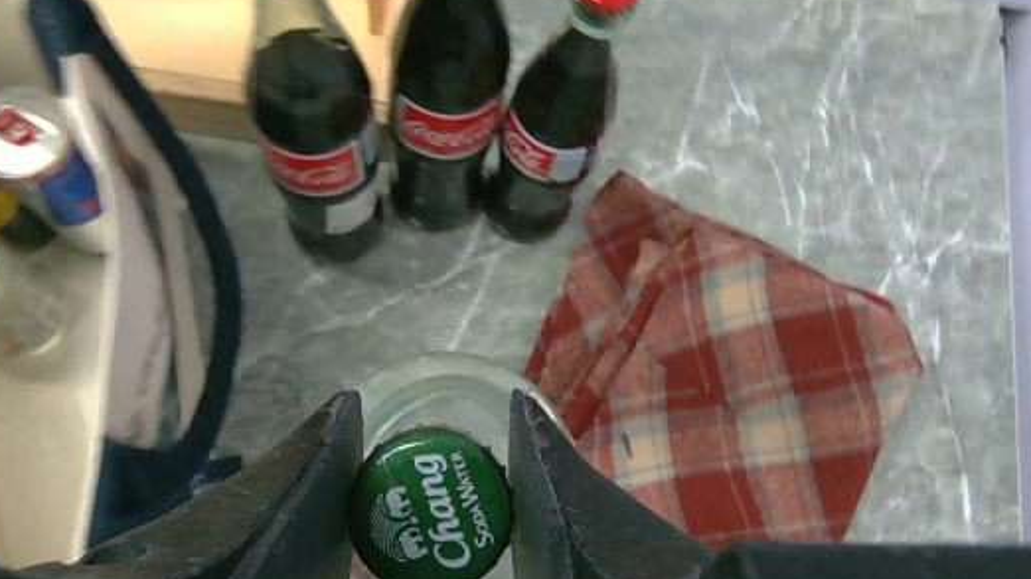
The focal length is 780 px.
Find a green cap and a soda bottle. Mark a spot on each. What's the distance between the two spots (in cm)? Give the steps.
Green cap: at (431, 498), depth ≈ 12.5 cm
Soda bottle: at (453, 34), depth ≈ 33.8 cm
Difference in the image plane ≈ 15.2 cm
Depth difference = 33.8 − 12.5 = 21.3 cm
Straight-line distance = √(difference in the image plane² + depth difference²) = √(15.2² + 21.3²) = 26.2 cm
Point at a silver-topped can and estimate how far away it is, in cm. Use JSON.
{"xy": [18, 137], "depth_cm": 39.8}
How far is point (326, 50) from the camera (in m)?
0.327
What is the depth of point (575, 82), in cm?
36.5
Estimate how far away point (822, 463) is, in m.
0.494
